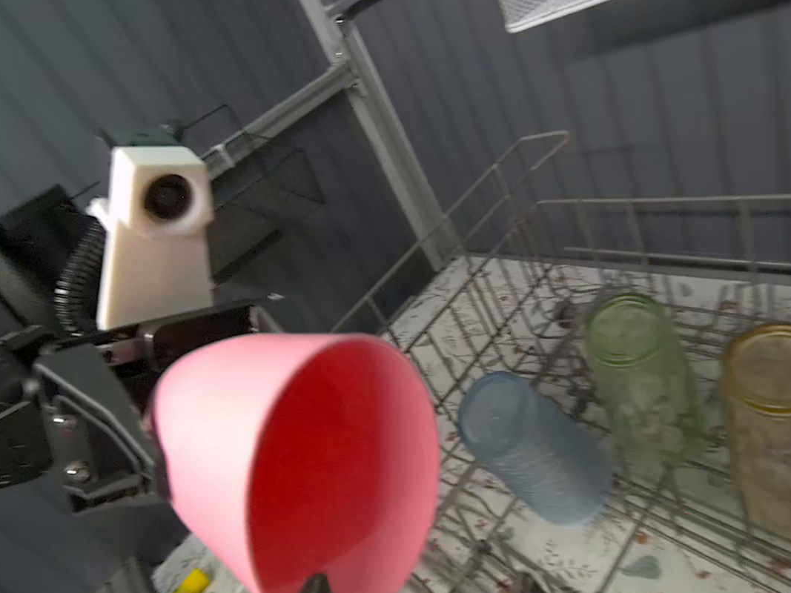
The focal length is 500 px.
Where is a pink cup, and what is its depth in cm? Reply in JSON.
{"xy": [294, 422], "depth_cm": 20.1}
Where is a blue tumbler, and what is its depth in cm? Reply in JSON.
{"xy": [522, 437], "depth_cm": 35.8}
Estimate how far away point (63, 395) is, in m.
0.19
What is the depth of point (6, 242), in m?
0.25
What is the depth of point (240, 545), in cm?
12.8
